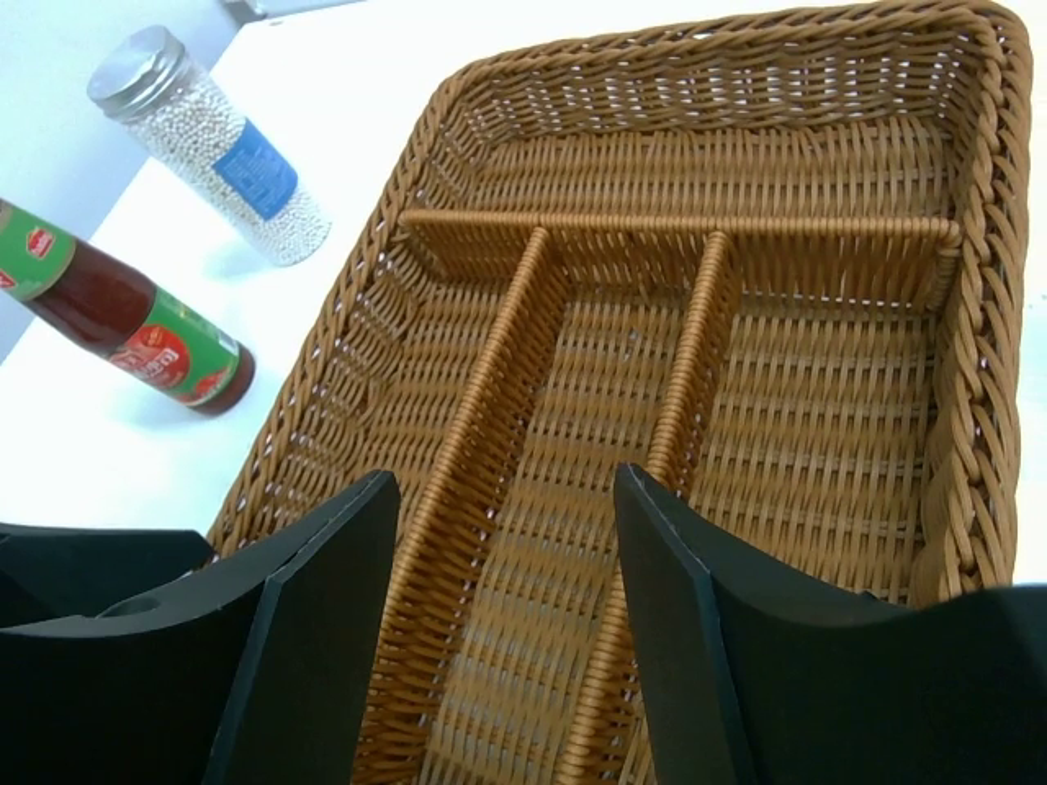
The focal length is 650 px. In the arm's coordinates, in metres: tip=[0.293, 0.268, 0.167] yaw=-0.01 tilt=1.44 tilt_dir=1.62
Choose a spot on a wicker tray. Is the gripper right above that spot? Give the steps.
Wicker tray: at (714, 254)
Where the gripper would land: (641, 613)
Error right in the image ≈ 0.056 m
Error up in the image ≈ 0.126 m
Image right, in the arm's axes = (cos(yaw), sin(yaw)) = (cos(-0.01), sin(-0.01)) = (1.000, -0.010)
Image up, in the arm's axes = (-sin(yaw), cos(yaw)) = (0.010, 1.000)
Move = error right × image right + error up × image up = 0.056 × (1.000, -0.010) + 0.126 × (0.010, 1.000) = (0.057, 0.125) m
New position = tip + move = (0.293, 0.268) + (0.057, 0.125) = (0.350, 0.393) m
Distance to move = √(0.057² + 0.125²) = 0.137 m
Lined up (within 0.02 m)? 0.137 ≥ 0.02, so no
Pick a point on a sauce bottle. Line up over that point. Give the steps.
Sauce bottle: at (85, 293)
Where the gripper would land: (641, 613)
Error right in the image ≈ -0.249 m
Error up in the image ≈ 0.159 m
Image right, in the arm's axes = (cos(yaw), sin(yaw)) = (cos(-0.01), sin(-0.01)) = (1.000, -0.010)
Image up, in the arm's axes = (-sin(yaw), cos(yaw)) = (0.010, 1.000)
Move = error right × image right + error up × image up = -0.249 × (1.000, -0.010) + 0.159 × (0.010, 1.000) = (-0.247, 0.161) m
New position = tip + move = (0.293, 0.268) + (-0.247, 0.161) = (0.046, 0.429) m
Distance to move = √((-0.247)² + 0.161²) = 0.295 m
Lined up to begin with (within 0.02 m)? 0.295 ≥ 0.02, so no
